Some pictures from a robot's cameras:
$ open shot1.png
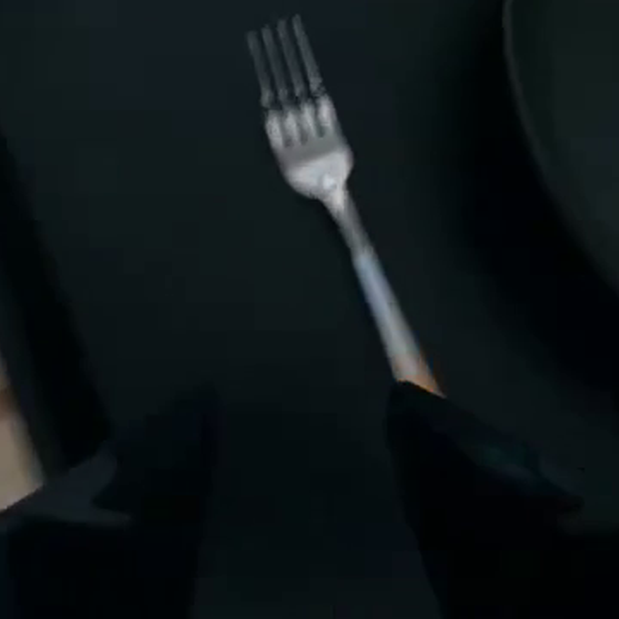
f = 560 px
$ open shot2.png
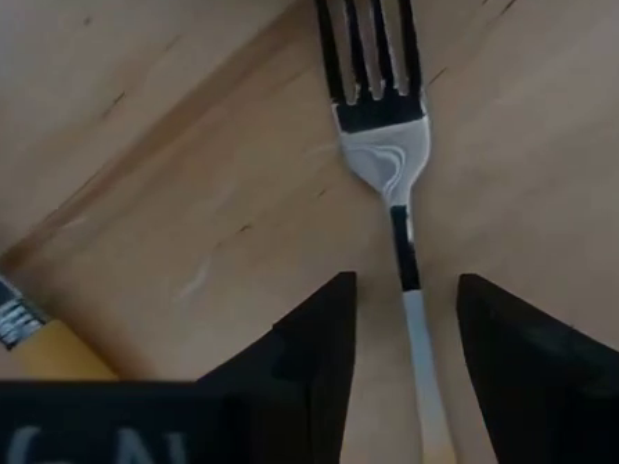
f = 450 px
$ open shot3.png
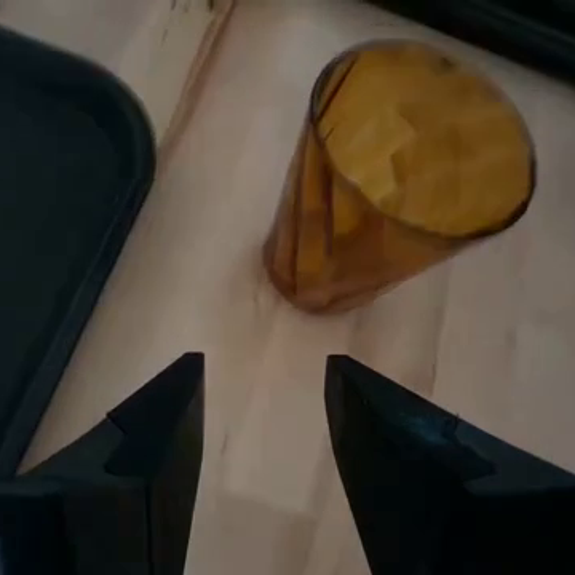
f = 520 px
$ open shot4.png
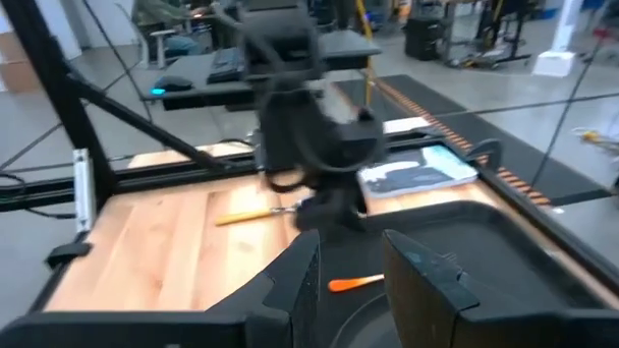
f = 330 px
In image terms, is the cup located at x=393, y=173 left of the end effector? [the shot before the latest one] no
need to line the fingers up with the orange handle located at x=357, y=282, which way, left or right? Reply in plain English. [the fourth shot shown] right
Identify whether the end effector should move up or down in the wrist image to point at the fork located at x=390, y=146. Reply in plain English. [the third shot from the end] The answer is up.
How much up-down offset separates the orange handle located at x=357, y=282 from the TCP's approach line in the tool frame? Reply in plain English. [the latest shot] A correction of 229 mm down.
